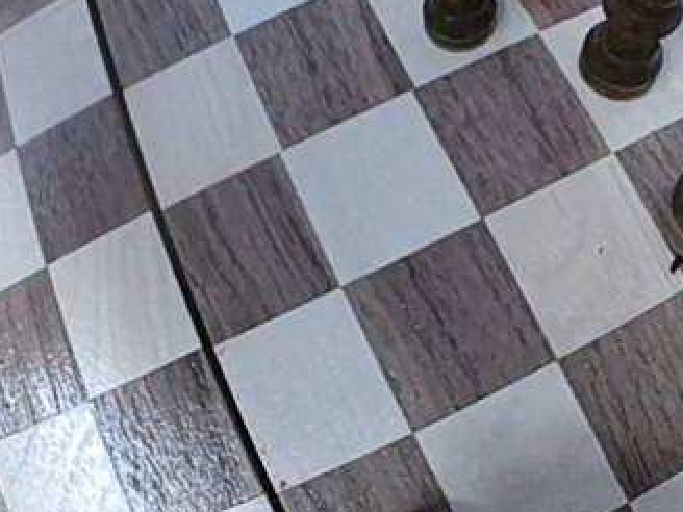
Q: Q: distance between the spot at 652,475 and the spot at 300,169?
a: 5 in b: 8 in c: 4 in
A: c
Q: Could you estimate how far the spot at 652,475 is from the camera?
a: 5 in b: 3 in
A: a
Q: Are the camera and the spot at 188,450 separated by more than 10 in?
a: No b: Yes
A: a
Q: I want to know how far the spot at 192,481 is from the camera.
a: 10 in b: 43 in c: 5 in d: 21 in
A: c
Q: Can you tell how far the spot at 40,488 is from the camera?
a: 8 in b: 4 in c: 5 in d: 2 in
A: c
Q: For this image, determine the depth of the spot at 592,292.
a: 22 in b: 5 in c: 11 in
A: b
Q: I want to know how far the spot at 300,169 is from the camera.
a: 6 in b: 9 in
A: a
